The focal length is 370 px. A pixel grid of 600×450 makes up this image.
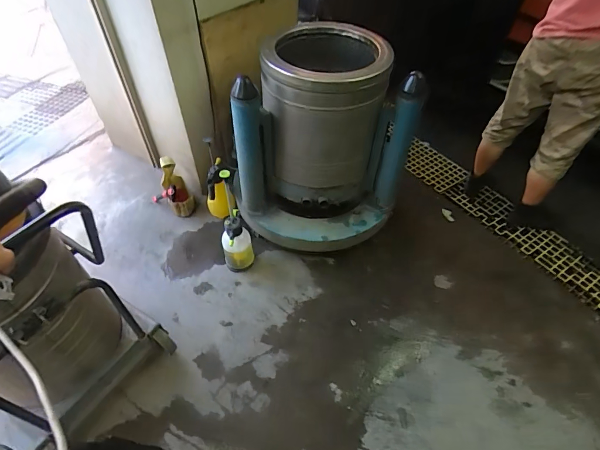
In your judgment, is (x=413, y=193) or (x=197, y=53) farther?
(x=413, y=193)

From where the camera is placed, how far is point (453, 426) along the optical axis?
122.9cm

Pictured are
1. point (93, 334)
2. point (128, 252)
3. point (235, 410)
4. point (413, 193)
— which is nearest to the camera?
point (93, 334)

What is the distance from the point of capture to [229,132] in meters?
1.689

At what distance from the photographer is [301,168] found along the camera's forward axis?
1527 millimetres

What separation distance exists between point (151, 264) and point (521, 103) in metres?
1.740

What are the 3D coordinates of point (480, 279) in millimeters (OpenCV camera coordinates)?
(803, 245, 1642)

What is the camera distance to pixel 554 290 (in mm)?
1607

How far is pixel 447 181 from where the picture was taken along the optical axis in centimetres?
205.1

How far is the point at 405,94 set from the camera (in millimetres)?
1312

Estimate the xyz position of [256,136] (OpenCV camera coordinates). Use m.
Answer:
(-0.167, -0.337, 1.410)

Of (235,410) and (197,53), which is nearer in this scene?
(235,410)

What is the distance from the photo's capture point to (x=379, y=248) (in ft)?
5.661

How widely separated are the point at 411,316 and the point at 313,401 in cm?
53.0

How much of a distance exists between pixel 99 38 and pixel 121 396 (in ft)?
4.730

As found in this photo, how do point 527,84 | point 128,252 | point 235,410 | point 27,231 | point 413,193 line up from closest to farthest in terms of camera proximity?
point 27,231 < point 235,410 < point 527,84 < point 128,252 < point 413,193

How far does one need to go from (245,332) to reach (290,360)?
0.686 feet

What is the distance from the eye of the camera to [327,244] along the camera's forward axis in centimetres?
158.5

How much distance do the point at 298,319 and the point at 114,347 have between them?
0.676 meters

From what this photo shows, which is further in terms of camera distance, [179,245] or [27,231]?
[179,245]

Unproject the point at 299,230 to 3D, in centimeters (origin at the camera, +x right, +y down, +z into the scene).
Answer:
(-0.1, 2.4, 157.5)

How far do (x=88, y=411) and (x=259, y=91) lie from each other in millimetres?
1204

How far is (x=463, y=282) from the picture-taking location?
1.636m
